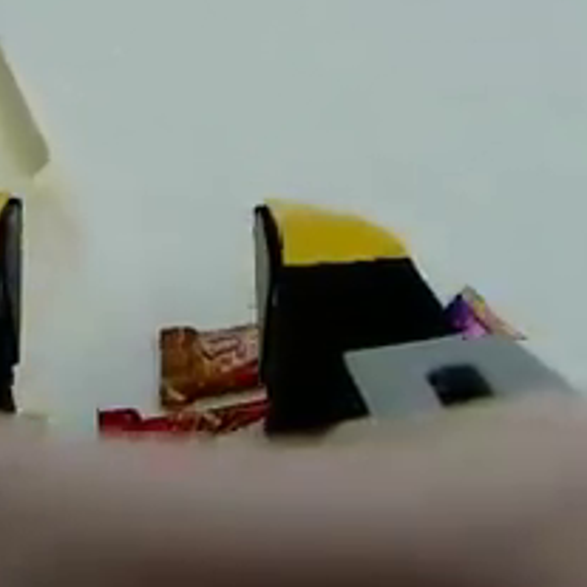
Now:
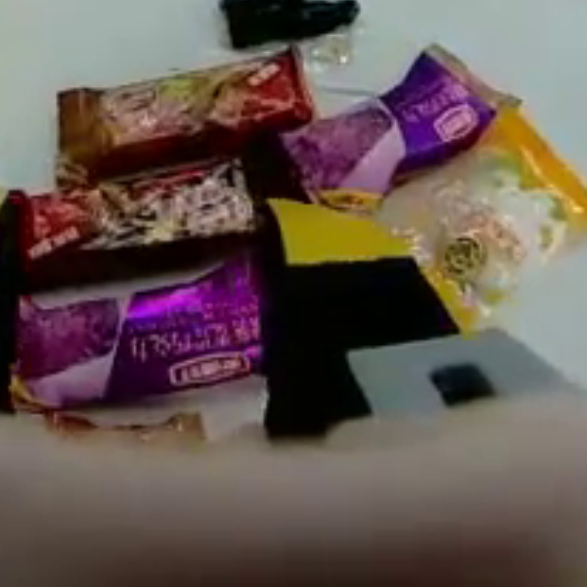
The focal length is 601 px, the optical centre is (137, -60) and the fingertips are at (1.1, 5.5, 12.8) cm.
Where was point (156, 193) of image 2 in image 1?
[241, 419]
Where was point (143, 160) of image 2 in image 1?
[229, 387]
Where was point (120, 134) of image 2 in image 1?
[214, 370]
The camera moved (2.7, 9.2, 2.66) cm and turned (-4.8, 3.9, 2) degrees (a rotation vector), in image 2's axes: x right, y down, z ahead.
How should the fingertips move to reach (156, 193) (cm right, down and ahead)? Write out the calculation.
Same point in image 1: (241, 419)
Lens distortion: too large to triangulate
Depth ≈ 15.8 cm
Right of the camera ≈ 0.5 cm
Down from the camera ≈ 7.1 cm
Offset = (right, down, depth) - fingertips = (0.5, 7.1, 15.8) - (1.1, 5.5, 12.8) = (-0.6, 1.6, 3.0) cm
Between the fingers? no
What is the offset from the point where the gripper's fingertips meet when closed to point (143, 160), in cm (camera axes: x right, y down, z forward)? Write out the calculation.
Same point in image 1: (229, 387)
Lens distortion: too large to triangulate
Depth ≈ 17.4 cm
Right of the camera ≈ 0.2 cm
Down from the camera ≈ 6.7 cm
Offset = (right, down, depth) - fingertips = (0.2, 6.7, 17.4) - (1.1, 5.5, 12.8) = (-0.9, 1.2, 4.6) cm
Between the fingers? no
